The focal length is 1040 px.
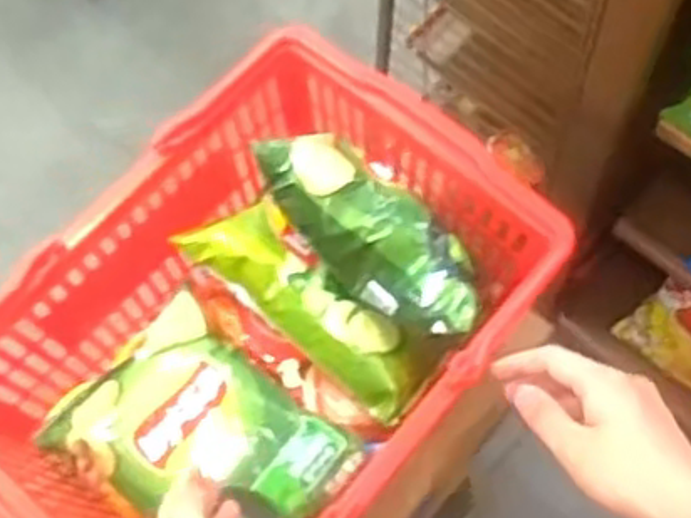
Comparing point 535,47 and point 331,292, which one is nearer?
point 331,292

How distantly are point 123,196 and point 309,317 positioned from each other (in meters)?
0.172

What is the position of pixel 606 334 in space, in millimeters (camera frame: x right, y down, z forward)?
(385, 111, 1522)

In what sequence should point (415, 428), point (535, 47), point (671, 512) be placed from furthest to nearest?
point (535, 47), point (415, 428), point (671, 512)

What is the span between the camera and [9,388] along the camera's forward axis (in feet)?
2.753

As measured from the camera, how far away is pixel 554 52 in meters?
1.043

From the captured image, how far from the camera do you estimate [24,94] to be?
2.097 meters

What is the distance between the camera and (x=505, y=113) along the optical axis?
1.225 m

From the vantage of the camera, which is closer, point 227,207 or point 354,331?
point 354,331

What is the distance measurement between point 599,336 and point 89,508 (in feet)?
2.926

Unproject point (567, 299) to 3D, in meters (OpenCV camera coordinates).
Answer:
(0.328, 0.059, 1.523)

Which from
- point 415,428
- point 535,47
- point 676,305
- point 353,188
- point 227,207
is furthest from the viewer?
point 676,305

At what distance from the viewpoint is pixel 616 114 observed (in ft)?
3.376

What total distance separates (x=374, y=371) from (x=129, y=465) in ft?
0.640

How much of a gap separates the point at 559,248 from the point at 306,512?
26.8 cm

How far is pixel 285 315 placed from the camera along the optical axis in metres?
0.838

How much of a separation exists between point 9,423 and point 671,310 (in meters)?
0.943

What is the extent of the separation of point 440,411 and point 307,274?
17.6 cm

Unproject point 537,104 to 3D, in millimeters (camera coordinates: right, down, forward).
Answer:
(219, -175, 1165)

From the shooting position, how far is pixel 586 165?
43.80 inches

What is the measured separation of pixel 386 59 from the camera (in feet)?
4.315

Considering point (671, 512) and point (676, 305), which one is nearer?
point (671, 512)

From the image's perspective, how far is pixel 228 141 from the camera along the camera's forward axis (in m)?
0.868
